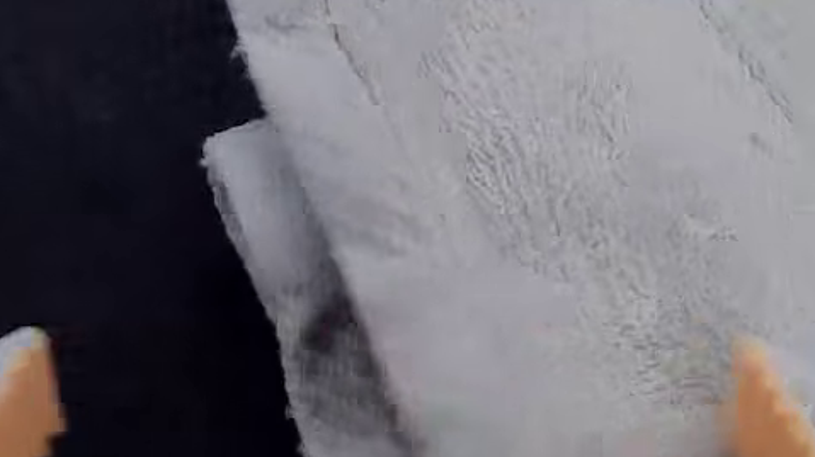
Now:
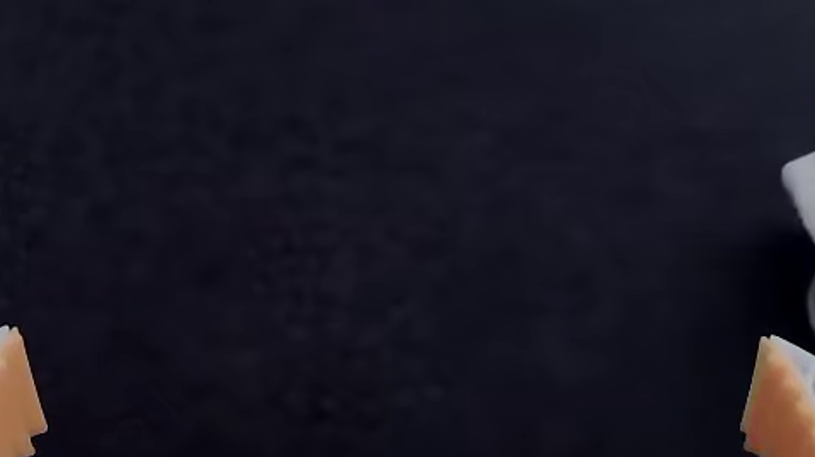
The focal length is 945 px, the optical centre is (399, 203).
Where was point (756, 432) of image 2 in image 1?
on the gripper
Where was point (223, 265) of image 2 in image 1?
out of view
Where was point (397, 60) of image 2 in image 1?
out of view
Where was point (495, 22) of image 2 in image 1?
out of view
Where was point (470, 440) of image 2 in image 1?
out of view
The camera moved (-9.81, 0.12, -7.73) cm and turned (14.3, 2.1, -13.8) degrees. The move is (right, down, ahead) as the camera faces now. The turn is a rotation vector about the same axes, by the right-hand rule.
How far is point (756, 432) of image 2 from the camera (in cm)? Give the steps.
Same point in image 1: it moves with the camera, so can't triangulate
Depth ≈ 12.0 cm
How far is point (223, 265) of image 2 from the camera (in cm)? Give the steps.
Same point in image 1: out of view, so can't triangulate
Depth ≈ 19.0 cm
